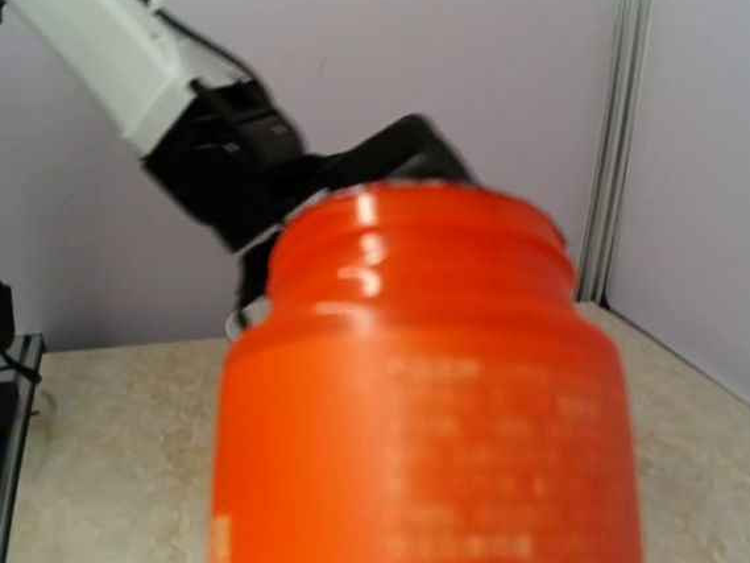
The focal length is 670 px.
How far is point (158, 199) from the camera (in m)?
0.71
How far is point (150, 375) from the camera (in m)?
0.65
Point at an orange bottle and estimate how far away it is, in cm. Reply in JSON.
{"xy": [426, 422], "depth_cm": 5.8}
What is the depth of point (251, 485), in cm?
6.2
